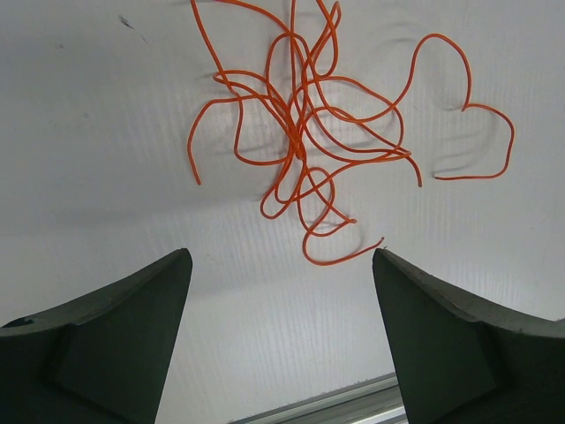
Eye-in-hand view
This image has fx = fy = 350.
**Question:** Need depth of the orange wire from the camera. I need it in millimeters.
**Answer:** 223

